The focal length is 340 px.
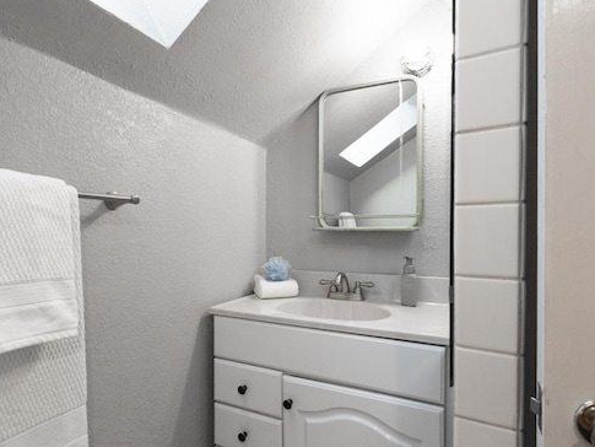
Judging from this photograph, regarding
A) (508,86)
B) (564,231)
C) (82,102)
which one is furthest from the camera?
(82,102)

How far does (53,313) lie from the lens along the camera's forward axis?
65cm

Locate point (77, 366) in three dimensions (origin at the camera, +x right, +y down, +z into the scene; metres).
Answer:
(-0.51, 0.33, 0.72)

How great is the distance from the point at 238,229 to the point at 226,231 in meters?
0.09

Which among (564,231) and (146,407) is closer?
(564,231)

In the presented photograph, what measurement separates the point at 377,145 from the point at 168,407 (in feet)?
4.37

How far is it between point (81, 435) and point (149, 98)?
964mm

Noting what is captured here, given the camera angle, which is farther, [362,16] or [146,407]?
[362,16]

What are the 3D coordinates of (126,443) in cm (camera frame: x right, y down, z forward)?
(-53, 68, 98)

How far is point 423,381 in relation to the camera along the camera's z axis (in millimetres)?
944

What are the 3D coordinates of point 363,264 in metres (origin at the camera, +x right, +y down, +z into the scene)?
(0.29, 0.19, 1.55)

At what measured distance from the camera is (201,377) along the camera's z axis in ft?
4.16

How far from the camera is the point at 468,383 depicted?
0.55 metres

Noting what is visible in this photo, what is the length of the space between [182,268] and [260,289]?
401 millimetres

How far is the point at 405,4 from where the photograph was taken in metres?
1.39

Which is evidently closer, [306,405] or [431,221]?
[306,405]

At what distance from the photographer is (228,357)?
1.23 meters

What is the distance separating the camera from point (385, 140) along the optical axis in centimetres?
151

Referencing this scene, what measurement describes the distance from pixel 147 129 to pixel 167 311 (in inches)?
24.3

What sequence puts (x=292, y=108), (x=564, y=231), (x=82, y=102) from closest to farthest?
1. (x=564, y=231)
2. (x=82, y=102)
3. (x=292, y=108)

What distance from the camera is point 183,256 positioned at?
1.22 metres

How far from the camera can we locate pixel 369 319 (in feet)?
4.50

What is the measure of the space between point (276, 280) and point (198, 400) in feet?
1.91
